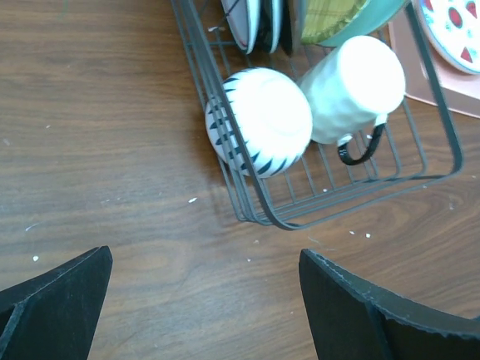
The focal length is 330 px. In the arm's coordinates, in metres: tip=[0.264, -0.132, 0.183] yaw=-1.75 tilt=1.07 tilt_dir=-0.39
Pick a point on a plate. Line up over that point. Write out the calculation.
Plate: at (243, 12)
Spot straight below the gripper: (144, 260)
Offset right in the image ≈ 0.065 m
Offset up in the image ≈ 0.221 m
Image right, in the arm's axes = (cos(yaw), sin(yaw)) = (cos(-1.75), sin(-1.75)) = (-0.178, -0.984)
Image up, in the arm's axes = (-sin(yaw), cos(yaw)) = (0.984, -0.178)
Move = offset right × image right + offset up × image up = 0.065 × (-0.178, -0.984) + 0.221 × (0.984, -0.178) = (0.206, -0.103) m
New position = tip + move = (0.264, -0.132) + (0.206, -0.103) = (0.470, -0.235) m
Distance to move = √(0.206² + (-0.103)²) = 0.230 m
Lined up before the move (within 0.02 m)? 0.230 ≥ 0.02, so no
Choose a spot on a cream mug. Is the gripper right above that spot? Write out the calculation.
Cream mug: at (353, 87)
Spot straight below the gripper: (144, 260)
Offset right in the image ≈ 0.168 m
Offset up in the image ≈ 0.157 m
Image right, in the arm's axes = (cos(yaw), sin(yaw)) = (cos(-1.75), sin(-1.75)) = (-0.178, -0.984)
Image up, in the arm's axes = (-sin(yaw), cos(yaw)) = (0.984, -0.178)
Move = offset right × image right + offset up × image up = 0.168 × (-0.178, -0.984) + 0.157 × (0.984, -0.178) = (0.125, -0.193) m
New position = tip + move = (0.264, -0.132) + (0.125, -0.193) = (0.389, -0.325) m
Distance to move = √(0.125² + (-0.193)²) = 0.230 m
Lined up (within 0.02 m)? 0.230 ≥ 0.02, so no
